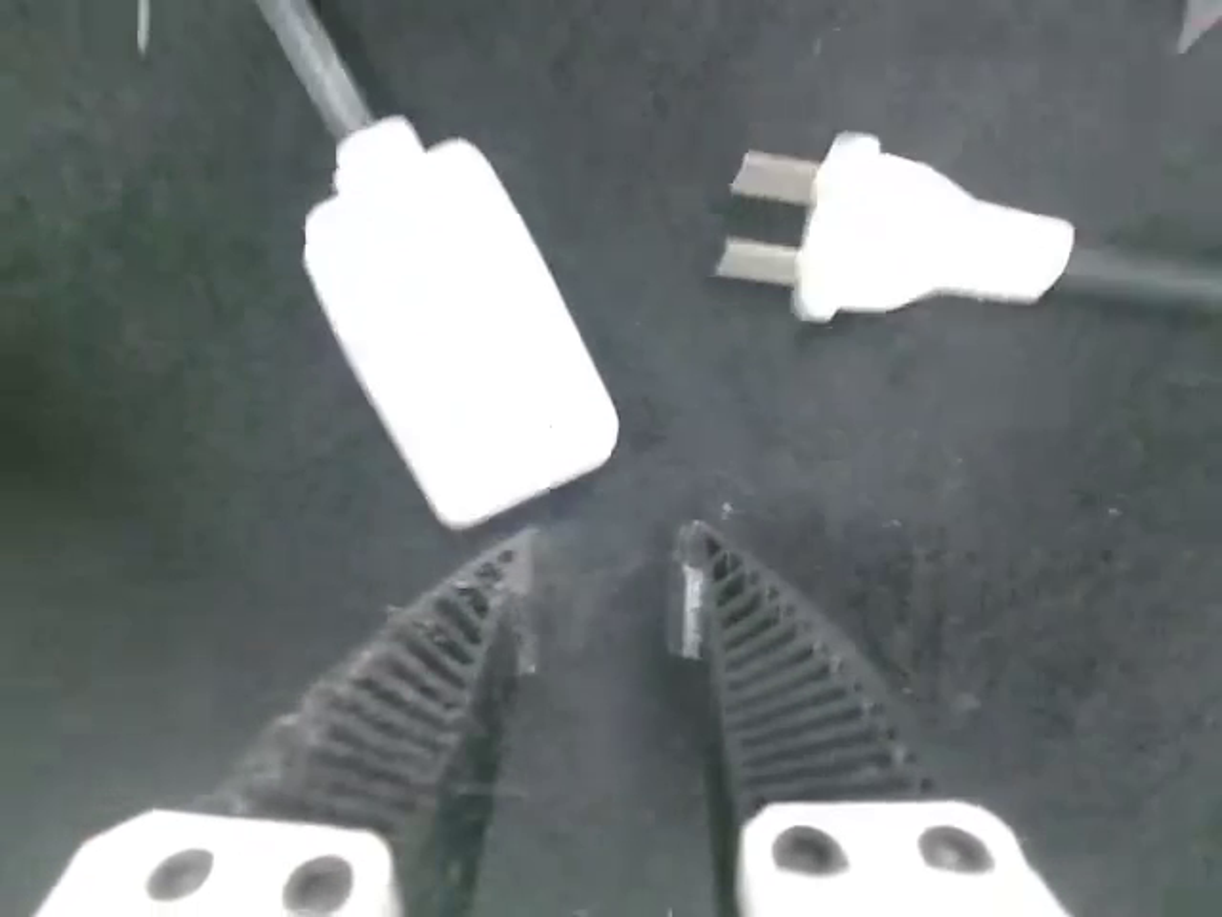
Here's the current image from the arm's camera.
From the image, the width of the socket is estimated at 0.03 m.
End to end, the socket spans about 0.06 m.
